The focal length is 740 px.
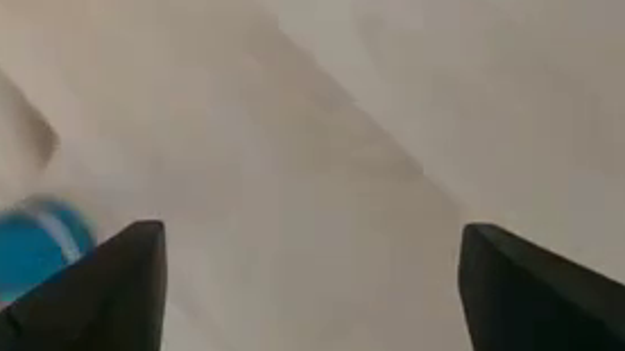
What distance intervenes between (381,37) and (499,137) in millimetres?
45

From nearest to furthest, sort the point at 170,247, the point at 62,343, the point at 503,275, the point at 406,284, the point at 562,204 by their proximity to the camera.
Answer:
the point at 62,343 < the point at 503,275 < the point at 562,204 < the point at 406,284 < the point at 170,247

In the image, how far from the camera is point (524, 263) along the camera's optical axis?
92 millimetres

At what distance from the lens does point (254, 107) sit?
24.5 centimetres

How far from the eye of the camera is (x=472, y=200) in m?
0.228

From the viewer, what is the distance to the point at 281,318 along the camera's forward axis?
0.263 m

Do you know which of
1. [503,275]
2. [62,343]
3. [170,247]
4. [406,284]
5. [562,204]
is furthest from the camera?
[170,247]

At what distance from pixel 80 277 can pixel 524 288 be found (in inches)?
2.01

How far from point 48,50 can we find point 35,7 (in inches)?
0.67

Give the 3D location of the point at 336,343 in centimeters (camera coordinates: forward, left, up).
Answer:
(25.9, -0.7, -5.7)

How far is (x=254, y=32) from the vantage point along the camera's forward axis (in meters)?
0.238

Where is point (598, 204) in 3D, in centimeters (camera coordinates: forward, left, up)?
(21.5, -8.0, -0.8)

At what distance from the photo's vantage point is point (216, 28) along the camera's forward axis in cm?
24.2

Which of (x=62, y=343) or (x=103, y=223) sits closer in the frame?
(x=62, y=343)

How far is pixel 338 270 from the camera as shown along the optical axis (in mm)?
251

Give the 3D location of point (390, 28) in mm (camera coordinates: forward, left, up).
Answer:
(222, -23, 45)

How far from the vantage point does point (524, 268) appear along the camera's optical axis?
0.297 feet

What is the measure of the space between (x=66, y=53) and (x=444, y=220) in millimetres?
150

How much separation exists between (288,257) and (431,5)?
0.098m

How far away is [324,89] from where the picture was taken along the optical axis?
9.24 inches

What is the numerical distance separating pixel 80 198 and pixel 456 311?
0.480 ft

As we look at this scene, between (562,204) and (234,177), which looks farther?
(234,177)
